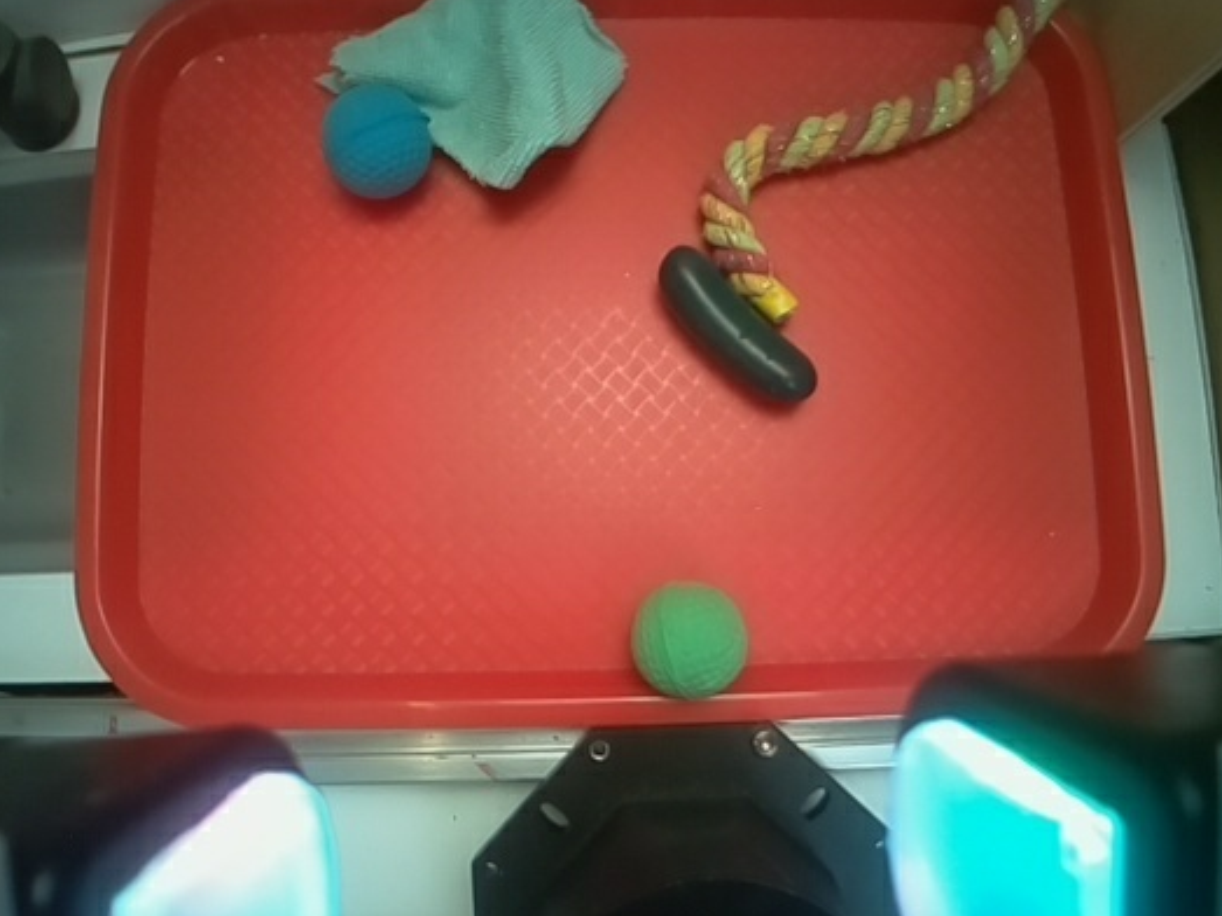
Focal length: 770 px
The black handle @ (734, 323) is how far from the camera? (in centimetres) Approximately 27.5 cm.
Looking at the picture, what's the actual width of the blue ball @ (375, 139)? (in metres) That'd be about 0.037 m.
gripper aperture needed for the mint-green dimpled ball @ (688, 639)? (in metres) I'd say 0.039 m.
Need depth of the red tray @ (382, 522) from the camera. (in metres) The camera is 0.288 m from the red tray @ (382, 522).
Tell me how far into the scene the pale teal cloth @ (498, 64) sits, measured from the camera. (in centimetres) Depth: 27.8 cm.
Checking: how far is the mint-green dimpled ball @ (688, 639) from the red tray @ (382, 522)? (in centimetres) ~12.3 cm
